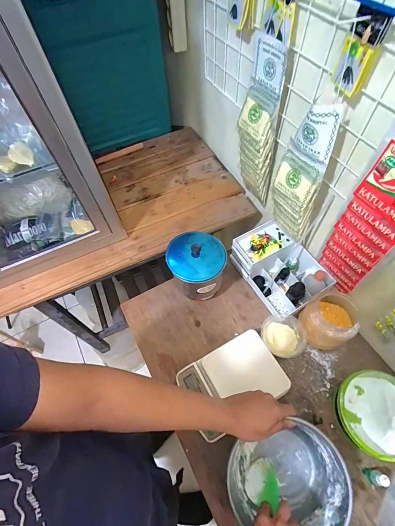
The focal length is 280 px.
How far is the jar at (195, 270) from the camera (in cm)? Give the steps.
Endpoints: (195, 231), (195, 300)
Actual size: about 17.5 cm
Apparent size = 300 - 231 = 69 px
Distance from the camera = focal length * actual size / apparent size = 280 * 17.5 / 69 = 71.0 cm
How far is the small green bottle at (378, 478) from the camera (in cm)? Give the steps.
Endpoints: (370, 479), (390, 479)
Actual size: about 3.8 cm
Apparent size = 390 - 370 = 20 px
Distance from the camera = focal length * actual size / apparent size = 280 * 3.8 / 20 = 53.2 cm
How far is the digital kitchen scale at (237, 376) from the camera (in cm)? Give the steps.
Endpoints: (199, 432), (286, 374)
Actual size: about 23.4 cm
Apparent size = sqrt((286 - 199)^2 + (432 - 374)^2) = 105 px
Distance from the camera = focal length * actual size / apparent size = 280 * 23.4 / 105 = 62.4 cm
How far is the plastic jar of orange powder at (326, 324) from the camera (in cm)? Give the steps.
Endpoints: (303, 330), (357, 309)
Actual size: about 13.6 cm
Apparent size = sqrt((357 - 303)^2 + (330 - 309)^2) = 58 px
Distance from the camera = focal length * actual size / apparent size = 280 * 13.6 / 58 = 65.7 cm
